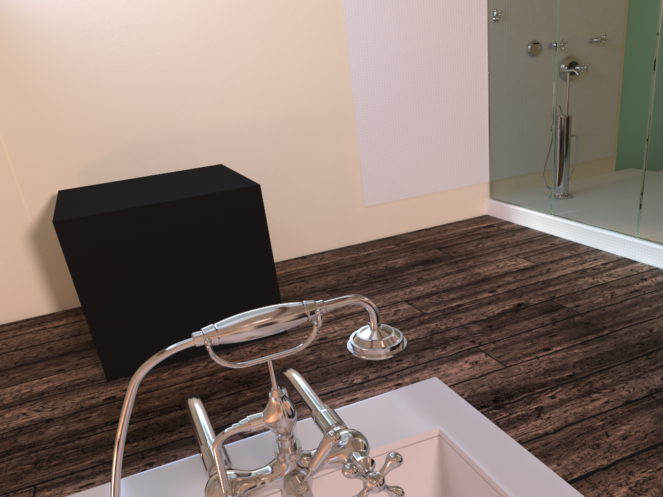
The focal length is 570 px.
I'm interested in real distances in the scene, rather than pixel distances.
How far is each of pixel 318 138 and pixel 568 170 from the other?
1.61m

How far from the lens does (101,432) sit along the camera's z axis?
225 centimetres

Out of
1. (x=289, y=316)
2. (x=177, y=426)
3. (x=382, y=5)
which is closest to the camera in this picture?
(x=289, y=316)

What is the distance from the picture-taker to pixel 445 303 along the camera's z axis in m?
3.03

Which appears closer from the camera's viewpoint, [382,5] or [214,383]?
[214,383]

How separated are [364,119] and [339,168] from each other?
0.37 metres

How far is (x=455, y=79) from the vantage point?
4040 millimetres

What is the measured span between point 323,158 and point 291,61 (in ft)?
2.11

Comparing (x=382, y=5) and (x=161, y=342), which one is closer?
(x=161, y=342)

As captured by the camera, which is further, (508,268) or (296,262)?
(296,262)

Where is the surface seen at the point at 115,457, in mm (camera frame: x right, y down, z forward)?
(-229, 197, 608)

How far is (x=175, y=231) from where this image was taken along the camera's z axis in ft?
8.19

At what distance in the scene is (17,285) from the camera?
11.0 ft

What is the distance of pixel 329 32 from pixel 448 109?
40.5 inches

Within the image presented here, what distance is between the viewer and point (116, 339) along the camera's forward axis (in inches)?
101

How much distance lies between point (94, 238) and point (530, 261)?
2.45 metres

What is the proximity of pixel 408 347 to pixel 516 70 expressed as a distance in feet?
7.46

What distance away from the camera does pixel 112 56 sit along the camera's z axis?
319 cm

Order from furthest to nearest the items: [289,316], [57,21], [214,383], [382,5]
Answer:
[382,5], [57,21], [214,383], [289,316]

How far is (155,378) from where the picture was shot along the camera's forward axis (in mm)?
2607

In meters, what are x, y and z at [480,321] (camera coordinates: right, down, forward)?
(0.72, 0.25, 2.79)

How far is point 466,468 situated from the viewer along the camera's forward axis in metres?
0.93

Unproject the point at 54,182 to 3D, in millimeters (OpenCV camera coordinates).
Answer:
(-1575, -507, 3256)
